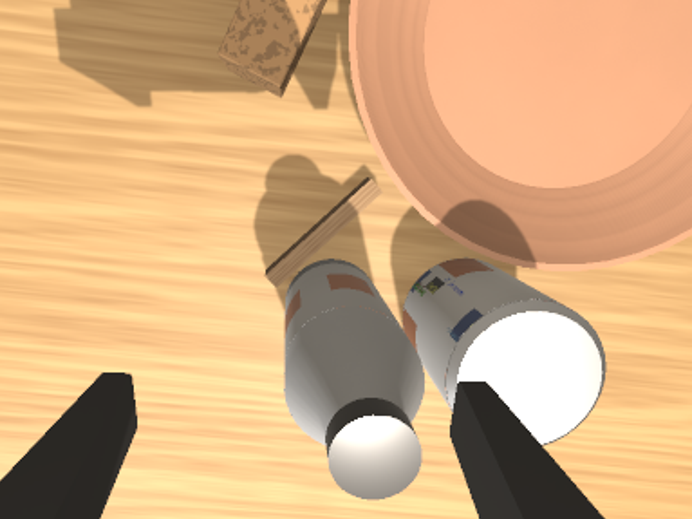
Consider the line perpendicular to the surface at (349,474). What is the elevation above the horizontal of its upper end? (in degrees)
90°.

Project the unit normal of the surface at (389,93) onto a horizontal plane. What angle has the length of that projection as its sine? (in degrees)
32°.

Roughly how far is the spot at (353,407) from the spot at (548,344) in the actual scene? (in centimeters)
11.7 centimeters.

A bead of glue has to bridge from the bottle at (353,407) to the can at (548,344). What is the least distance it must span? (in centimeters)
1.6 centimeters.

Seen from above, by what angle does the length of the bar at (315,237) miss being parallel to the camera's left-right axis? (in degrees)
41°.

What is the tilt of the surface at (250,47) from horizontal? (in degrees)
0°.

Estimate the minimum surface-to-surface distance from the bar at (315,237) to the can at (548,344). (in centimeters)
5.8 centimeters.

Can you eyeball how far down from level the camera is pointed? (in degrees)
78°.

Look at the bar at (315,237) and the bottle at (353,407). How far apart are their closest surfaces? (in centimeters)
0.5 centimeters.

